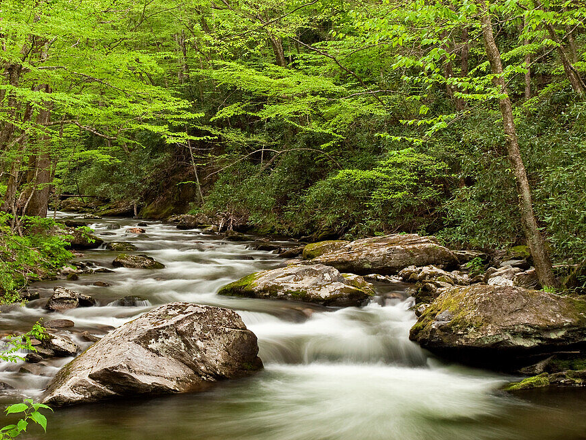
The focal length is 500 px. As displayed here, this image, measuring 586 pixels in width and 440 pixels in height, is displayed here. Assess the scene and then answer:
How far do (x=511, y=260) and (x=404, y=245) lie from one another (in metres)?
2.54

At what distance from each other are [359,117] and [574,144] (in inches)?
379

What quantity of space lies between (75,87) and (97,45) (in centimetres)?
120

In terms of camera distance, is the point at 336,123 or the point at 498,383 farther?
the point at 336,123

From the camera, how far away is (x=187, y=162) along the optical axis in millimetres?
23709

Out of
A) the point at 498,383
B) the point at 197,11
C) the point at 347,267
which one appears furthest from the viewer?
the point at 197,11

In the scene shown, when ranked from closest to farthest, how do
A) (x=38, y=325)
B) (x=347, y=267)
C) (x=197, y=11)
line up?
1. (x=38, y=325)
2. (x=347, y=267)
3. (x=197, y=11)

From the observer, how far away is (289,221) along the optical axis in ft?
60.4

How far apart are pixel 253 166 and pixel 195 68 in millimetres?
6026

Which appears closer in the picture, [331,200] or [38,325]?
[38,325]

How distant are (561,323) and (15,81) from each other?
31.2ft

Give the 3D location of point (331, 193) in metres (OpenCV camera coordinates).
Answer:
(1.28, -0.86, 16.33)

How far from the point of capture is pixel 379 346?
7912mm

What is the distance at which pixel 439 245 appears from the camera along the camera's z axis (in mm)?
11698

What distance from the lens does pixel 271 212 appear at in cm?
1906

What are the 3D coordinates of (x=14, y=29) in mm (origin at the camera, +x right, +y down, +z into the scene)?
(-4339, -2975, 7965)

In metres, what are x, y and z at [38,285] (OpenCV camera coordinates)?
(-5.14, 1.32, 10.45)

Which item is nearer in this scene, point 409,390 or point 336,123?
point 409,390

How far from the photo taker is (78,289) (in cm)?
1036

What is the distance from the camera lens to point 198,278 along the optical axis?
12120mm

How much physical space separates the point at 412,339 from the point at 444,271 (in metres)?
3.46

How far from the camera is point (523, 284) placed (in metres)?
8.45

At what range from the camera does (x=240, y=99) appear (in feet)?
76.3
